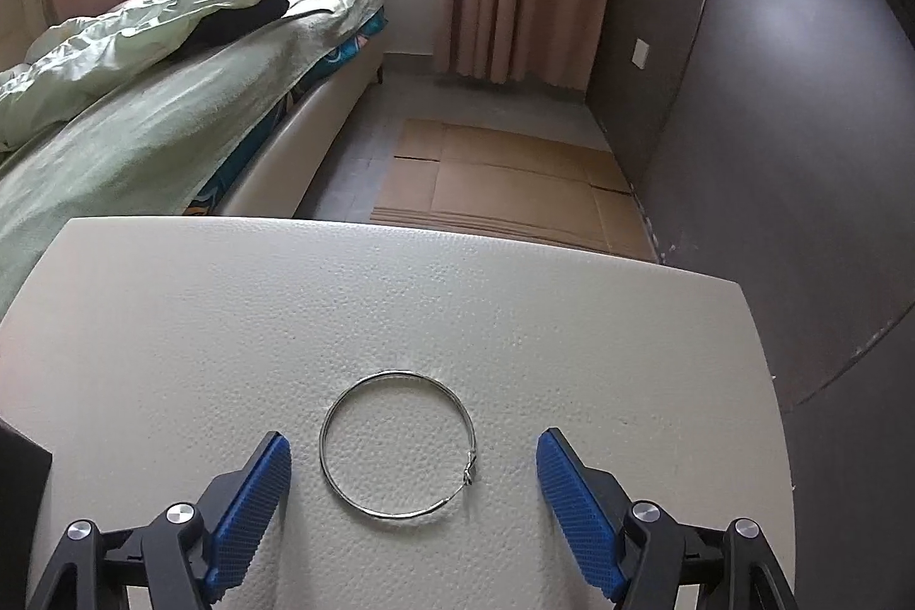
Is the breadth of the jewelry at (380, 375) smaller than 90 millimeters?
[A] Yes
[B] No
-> A
